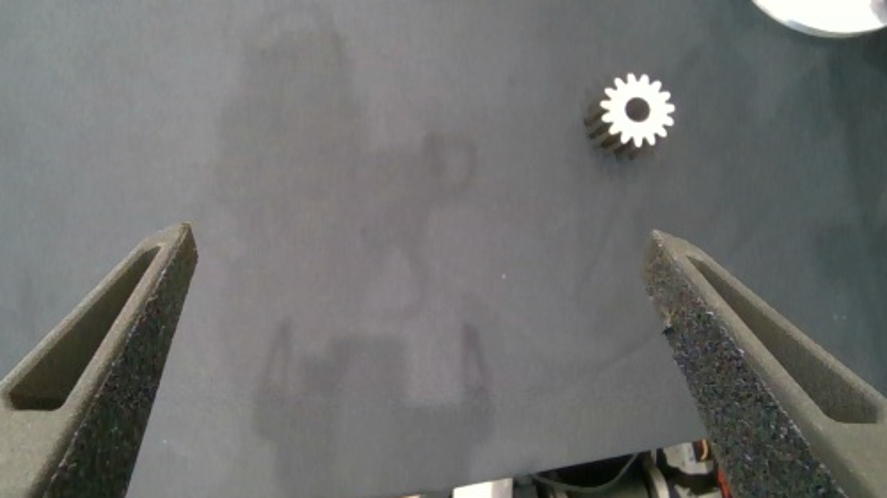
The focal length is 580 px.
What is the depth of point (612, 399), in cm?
33.7
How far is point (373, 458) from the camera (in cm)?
32.9
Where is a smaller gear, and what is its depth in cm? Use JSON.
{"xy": [628, 119], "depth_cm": 34.2}
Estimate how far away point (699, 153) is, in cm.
35.3
